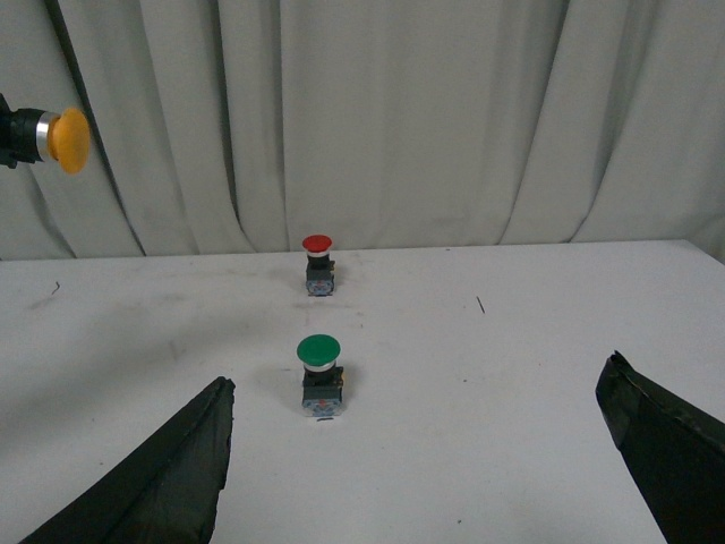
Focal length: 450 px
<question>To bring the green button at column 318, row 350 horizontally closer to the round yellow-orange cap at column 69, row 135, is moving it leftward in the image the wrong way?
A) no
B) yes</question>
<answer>A</answer>
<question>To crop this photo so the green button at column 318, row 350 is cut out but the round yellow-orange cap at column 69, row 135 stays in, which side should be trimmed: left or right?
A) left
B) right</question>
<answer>B</answer>
